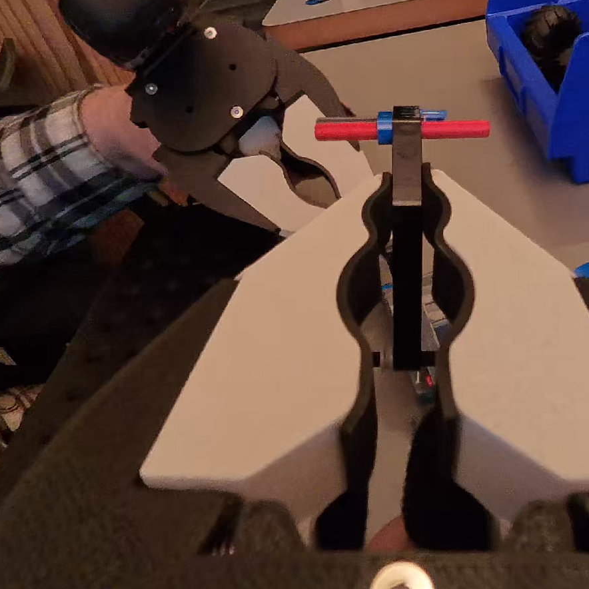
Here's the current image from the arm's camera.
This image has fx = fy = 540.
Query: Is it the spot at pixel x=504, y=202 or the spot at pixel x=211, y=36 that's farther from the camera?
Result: spot at pixel x=504, y=202
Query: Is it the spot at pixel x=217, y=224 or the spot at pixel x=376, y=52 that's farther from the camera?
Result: spot at pixel x=376, y=52
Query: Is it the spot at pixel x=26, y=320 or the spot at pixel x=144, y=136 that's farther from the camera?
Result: spot at pixel x=26, y=320
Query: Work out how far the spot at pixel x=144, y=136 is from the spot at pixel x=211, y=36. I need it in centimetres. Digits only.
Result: 7.9
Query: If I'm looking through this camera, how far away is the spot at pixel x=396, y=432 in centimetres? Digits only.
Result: 23.9
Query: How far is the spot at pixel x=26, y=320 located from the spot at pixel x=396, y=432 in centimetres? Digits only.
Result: 41.9
